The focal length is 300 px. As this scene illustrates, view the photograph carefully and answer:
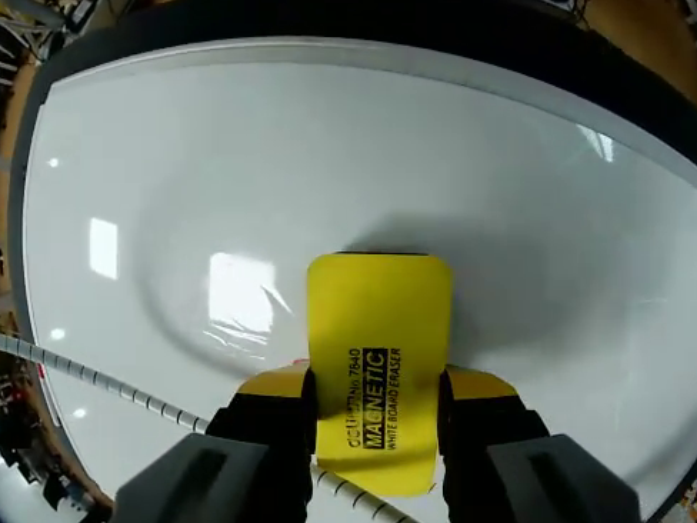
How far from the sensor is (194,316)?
0.151m

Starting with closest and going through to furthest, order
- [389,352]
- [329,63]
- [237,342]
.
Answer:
[389,352] → [329,63] → [237,342]

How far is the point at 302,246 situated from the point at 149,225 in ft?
0.322

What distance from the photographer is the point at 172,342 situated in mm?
157

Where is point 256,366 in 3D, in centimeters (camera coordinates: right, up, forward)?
(-5.0, -5.6, 14.9)

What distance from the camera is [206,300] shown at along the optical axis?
0.485ft

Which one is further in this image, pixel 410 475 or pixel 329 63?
pixel 329 63

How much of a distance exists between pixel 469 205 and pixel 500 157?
27 mm

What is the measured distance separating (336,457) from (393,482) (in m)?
0.025

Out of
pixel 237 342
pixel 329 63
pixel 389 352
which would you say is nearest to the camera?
pixel 389 352

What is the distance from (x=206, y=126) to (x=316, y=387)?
0.442ft

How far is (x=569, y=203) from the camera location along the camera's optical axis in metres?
0.114

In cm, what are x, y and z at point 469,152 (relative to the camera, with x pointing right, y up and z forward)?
(5.2, 4.8, 11.8)

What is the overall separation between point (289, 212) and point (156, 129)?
0.104m

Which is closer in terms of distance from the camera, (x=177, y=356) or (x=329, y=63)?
(x=329, y=63)

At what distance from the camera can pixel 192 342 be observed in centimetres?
15.4

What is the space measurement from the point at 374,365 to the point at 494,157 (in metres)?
0.100

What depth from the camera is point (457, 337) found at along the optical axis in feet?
0.430

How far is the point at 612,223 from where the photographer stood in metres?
0.110

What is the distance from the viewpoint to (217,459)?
0.168ft

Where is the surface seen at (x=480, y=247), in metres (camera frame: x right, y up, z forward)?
(0.058, 0.005, 0.124)

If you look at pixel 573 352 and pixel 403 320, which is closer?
pixel 403 320

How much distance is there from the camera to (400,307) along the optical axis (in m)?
0.092
